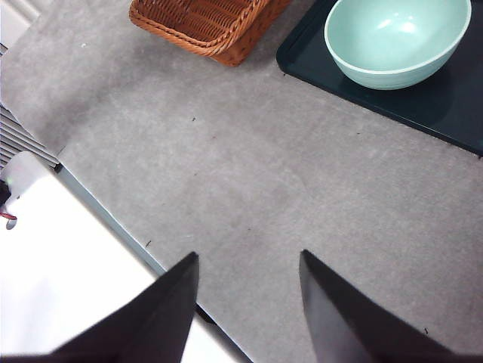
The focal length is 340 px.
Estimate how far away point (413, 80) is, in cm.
30.0
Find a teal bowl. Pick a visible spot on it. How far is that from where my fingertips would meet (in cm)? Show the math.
Where the fingertips would meet: at (250, 262), depth ~ 12.3 cm
Teal bowl: at (388, 44), depth ~ 35.7 cm
Forward = object depth - fingertip depth = 35.7 - 12.3 = 23.4 cm
Right of the fingertips ~ 14.6 cm
Down from the fingertips ~ -17.1 cm
Distance = sqrt(forward**2 + right**2 + down**2) = sqrt(23.4**2 + 14.6**2 + (-17.1)**2) = 32.5 cm
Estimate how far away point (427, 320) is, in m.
0.258
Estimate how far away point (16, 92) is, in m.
0.594
